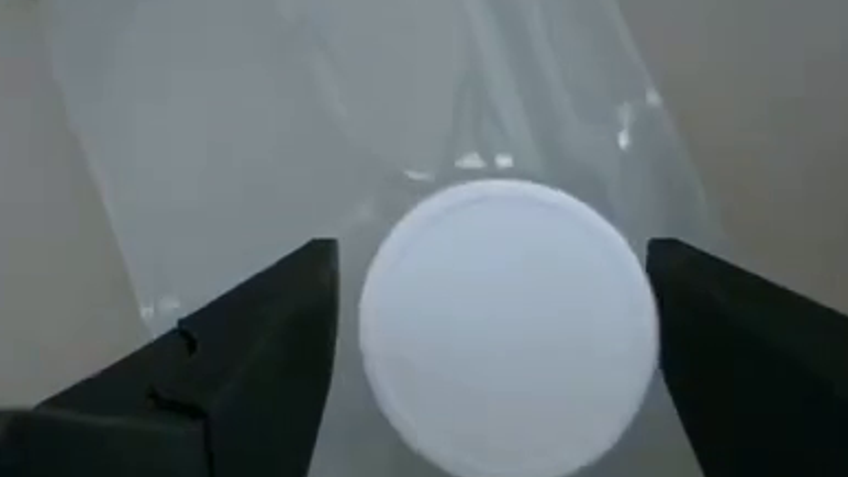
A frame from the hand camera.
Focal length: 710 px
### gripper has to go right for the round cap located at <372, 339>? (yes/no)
No.

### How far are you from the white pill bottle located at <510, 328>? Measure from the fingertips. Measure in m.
0.026 m, roughly.

